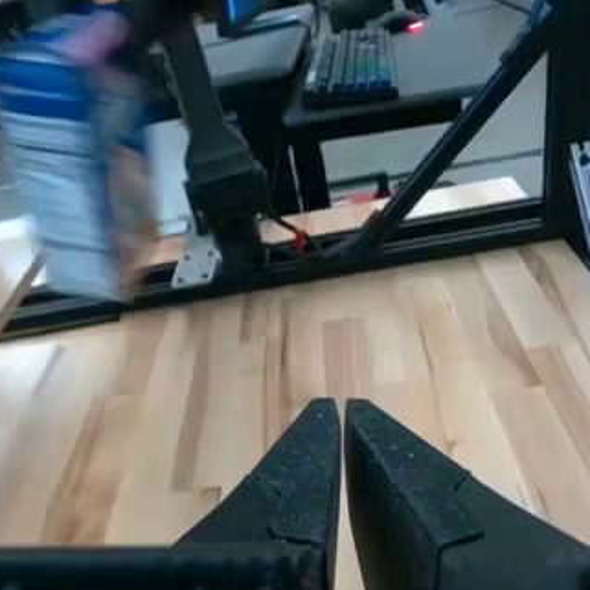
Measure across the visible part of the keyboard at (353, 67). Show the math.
True size ~ 15.5 cm
Edges: (307, 72), (393, 63)
Size in the image = sqrt((393 - 307)**2 + (72 - 63)**2) = 86 px
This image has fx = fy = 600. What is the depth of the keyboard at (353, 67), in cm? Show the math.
Distance = focal length * true size / size in the image = 600 * 15.5 / 86 = 108.1 cm
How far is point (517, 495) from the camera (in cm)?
40.9
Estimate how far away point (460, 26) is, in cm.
131.1
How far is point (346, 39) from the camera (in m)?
1.260
